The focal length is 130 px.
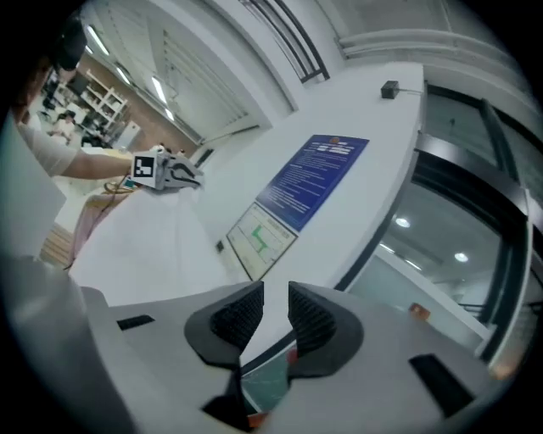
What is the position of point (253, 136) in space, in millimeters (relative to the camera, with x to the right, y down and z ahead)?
(-239, -888, 1240)

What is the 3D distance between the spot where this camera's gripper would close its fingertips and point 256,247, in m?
0.355

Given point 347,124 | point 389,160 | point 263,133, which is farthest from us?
point 263,133

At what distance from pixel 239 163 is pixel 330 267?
3.351ft

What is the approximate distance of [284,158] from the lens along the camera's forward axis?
2.107 feet

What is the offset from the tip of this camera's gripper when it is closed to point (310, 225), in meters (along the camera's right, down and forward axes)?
(0.114, -0.034, 0.271)

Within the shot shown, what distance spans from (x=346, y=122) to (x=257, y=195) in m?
0.591

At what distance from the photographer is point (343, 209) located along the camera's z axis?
13.47 inches

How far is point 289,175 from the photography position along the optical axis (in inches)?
21.36

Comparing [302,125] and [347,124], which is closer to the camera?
[347,124]

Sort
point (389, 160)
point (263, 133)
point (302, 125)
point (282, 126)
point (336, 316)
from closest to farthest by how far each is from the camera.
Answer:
1. point (336, 316)
2. point (389, 160)
3. point (302, 125)
4. point (282, 126)
5. point (263, 133)

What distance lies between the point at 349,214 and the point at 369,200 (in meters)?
0.072

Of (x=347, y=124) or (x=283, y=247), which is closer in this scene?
(x=283, y=247)

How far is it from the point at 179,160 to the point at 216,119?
259.7cm

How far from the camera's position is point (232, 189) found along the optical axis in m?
0.815

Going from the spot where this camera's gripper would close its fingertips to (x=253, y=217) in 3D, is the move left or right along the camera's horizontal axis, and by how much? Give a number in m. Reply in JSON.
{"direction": "left", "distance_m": 0.088}

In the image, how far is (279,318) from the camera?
0.300 metres

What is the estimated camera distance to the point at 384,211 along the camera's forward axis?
301 millimetres

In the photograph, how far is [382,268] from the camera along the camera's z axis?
1.578ft

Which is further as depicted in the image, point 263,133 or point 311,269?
point 263,133

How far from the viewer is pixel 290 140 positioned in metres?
0.717

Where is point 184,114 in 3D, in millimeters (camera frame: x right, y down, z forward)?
(-2388, -2741, 2395)

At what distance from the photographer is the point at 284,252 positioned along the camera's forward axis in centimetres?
38.5

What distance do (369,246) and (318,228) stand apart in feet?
0.608

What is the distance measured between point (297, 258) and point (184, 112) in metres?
4.117

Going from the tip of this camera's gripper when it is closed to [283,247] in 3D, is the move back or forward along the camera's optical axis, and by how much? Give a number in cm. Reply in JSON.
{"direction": "forward", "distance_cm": 28.8}

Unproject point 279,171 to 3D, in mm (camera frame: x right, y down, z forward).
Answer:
(20, -230, 601)
